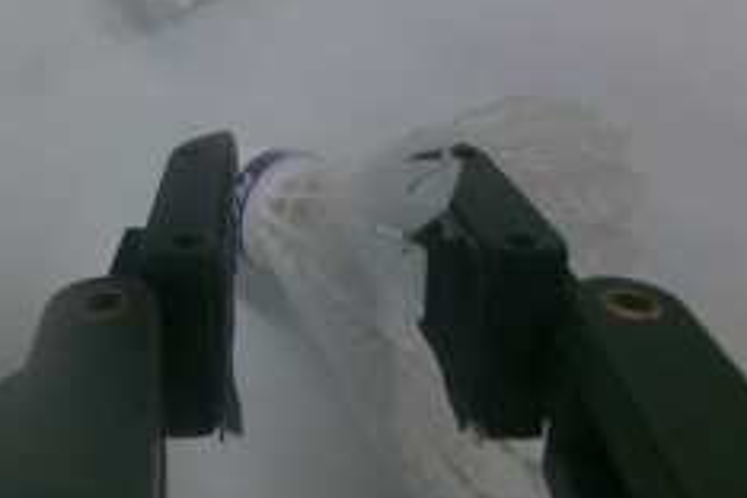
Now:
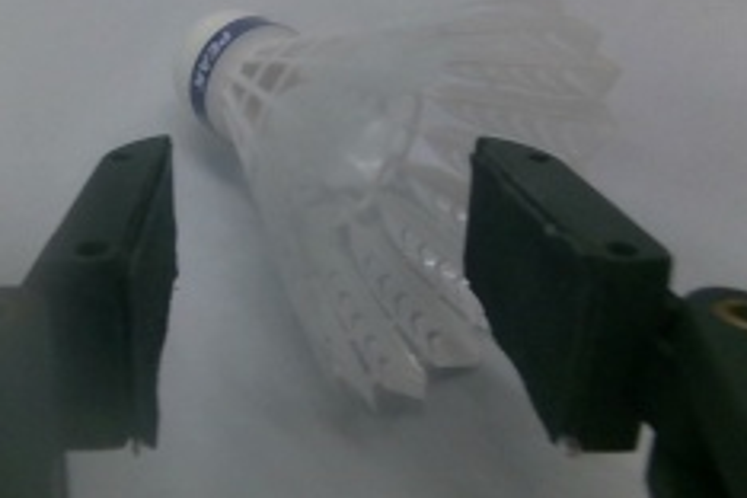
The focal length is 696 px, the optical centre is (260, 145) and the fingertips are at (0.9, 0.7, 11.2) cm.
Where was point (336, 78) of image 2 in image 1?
[361, 196]
